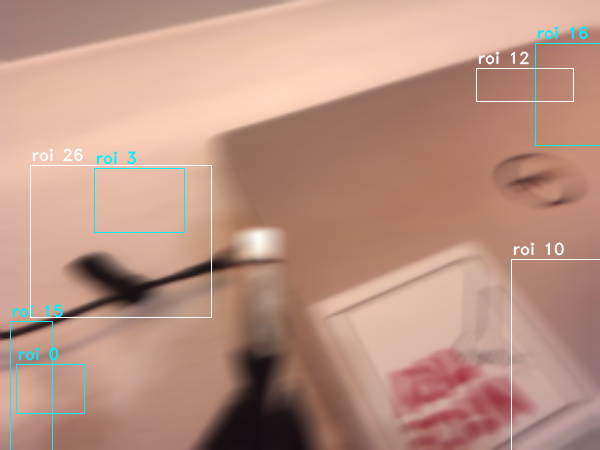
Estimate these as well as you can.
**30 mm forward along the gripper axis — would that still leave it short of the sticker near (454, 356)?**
yes

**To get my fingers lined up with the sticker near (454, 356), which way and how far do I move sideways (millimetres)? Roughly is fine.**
right by 72

